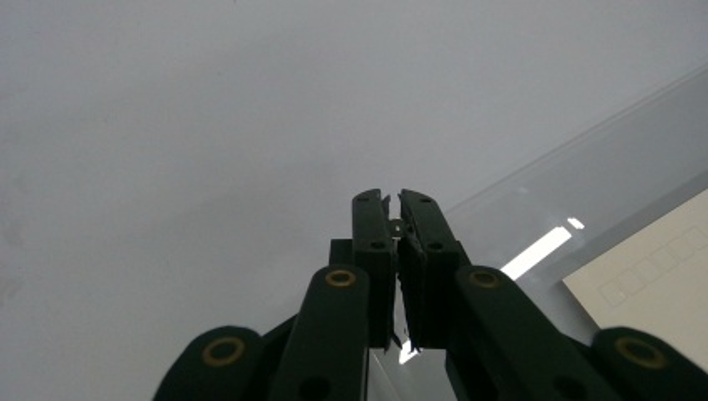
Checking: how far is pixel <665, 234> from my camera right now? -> 16.9 cm
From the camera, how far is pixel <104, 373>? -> 12.9 cm
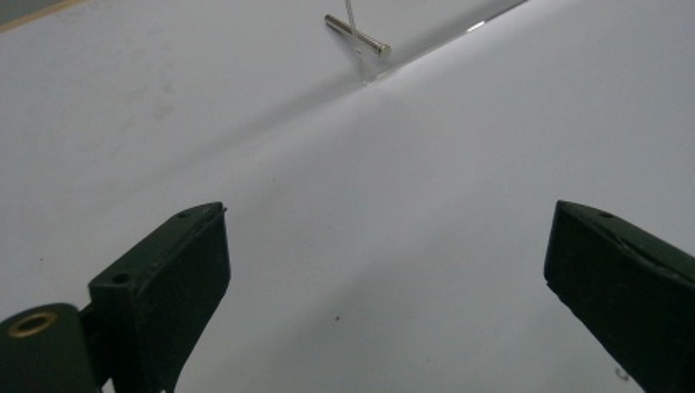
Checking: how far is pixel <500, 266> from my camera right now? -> 14.1 cm
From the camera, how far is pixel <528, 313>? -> 13.0 cm
